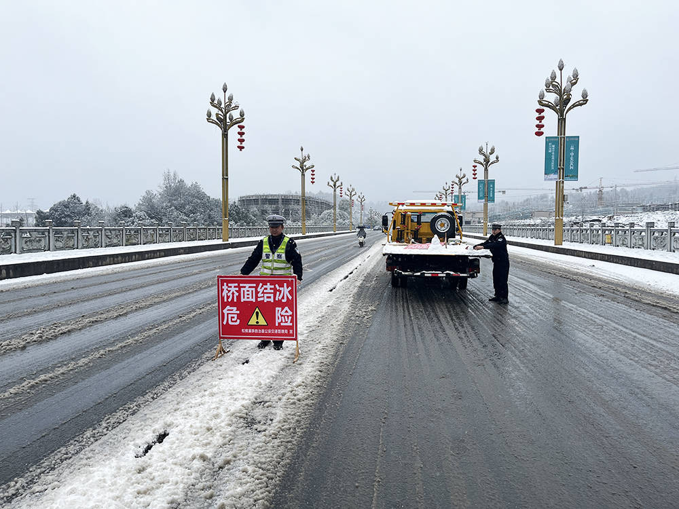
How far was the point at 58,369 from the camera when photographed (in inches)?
177

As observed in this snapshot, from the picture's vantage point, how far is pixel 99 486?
8.26 feet

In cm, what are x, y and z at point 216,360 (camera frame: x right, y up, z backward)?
(-136, -117, -484)

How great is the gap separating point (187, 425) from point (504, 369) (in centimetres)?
316

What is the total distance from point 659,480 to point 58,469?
3.64 metres

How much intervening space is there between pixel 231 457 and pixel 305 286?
7.60m

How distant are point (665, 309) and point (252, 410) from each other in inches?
308

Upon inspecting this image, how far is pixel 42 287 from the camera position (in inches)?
416

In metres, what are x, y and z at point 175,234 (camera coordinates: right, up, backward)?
(-11.53, 1.41, -30.78)

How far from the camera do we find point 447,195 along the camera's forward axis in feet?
259

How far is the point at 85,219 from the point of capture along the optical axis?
75.8 metres

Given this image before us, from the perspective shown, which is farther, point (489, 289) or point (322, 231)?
point (322, 231)

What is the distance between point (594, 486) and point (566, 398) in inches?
54.1

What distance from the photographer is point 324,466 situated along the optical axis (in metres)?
2.74

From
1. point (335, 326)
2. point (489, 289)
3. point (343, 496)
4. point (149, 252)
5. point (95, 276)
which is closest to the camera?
point (343, 496)

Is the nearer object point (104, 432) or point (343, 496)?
point (343, 496)

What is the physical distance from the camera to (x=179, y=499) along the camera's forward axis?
2.41 meters

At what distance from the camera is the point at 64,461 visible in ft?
9.19

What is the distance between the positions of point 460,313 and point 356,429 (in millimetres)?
4673

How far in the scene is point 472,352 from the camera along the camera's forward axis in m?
5.20

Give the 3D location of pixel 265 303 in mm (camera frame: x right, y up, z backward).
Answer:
(-873, -570, -5137)

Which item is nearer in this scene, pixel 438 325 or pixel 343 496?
pixel 343 496

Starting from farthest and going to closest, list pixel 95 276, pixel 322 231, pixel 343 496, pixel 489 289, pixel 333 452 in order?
pixel 322 231 > pixel 95 276 > pixel 489 289 > pixel 333 452 > pixel 343 496
